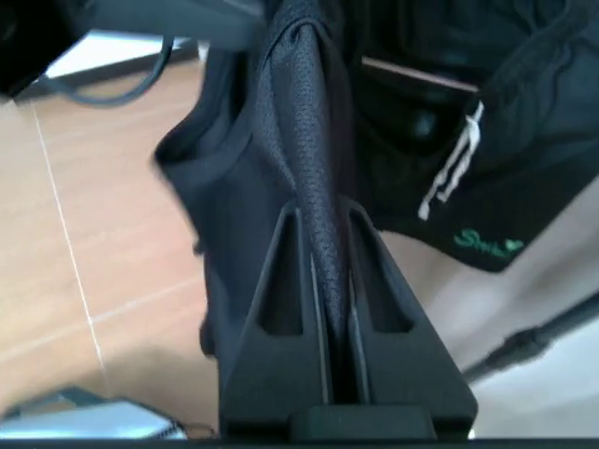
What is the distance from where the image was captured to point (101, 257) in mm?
1233

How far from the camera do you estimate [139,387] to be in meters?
1.06

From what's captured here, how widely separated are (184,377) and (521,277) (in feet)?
2.85

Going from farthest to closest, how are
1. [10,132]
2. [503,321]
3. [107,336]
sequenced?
[10,132]
[107,336]
[503,321]

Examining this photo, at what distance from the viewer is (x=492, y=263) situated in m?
0.62

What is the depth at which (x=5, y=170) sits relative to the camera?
1357 millimetres

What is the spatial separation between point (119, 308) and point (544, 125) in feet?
3.73

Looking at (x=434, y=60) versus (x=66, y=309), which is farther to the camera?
(x=66, y=309)

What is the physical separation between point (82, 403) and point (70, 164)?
0.89m

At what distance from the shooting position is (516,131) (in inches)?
15.82

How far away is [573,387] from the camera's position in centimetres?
72.8

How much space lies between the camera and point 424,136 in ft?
1.46

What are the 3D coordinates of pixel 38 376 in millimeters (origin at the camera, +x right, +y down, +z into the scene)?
(-694, 403, 1037)

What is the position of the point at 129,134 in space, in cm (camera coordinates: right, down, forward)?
(-64.6, -34.2, 150.2)

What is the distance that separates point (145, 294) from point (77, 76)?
3.079 feet

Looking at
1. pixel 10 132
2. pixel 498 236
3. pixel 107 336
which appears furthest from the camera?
pixel 10 132

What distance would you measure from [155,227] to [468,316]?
96.9 centimetres

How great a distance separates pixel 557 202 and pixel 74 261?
1.25 meters

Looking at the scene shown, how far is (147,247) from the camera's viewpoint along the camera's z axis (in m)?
1.28

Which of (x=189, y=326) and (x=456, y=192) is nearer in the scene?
(x=456, y=192)

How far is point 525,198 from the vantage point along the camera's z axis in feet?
1.64

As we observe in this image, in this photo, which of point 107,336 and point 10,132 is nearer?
point 107,336

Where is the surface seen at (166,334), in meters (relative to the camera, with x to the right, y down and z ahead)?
(-0.383, 0.318, 1.144)
